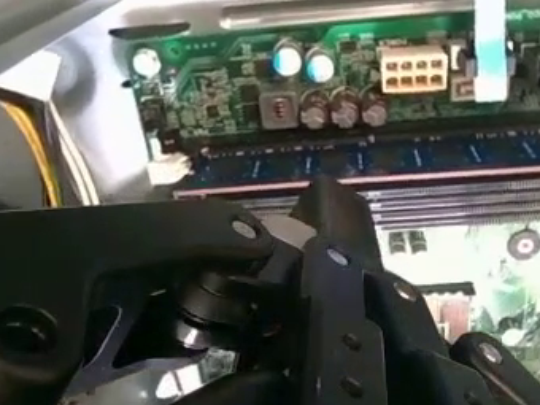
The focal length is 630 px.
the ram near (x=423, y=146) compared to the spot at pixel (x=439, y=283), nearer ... The ram near (x=423, y=146).
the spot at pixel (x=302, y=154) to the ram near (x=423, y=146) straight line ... 1.4 inches.
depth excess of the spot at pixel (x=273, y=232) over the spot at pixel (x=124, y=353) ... 1.0 inches.
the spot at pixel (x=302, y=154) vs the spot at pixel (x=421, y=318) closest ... The spot at pixel (x=421, y=318).
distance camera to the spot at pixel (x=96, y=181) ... 8.8 inches.
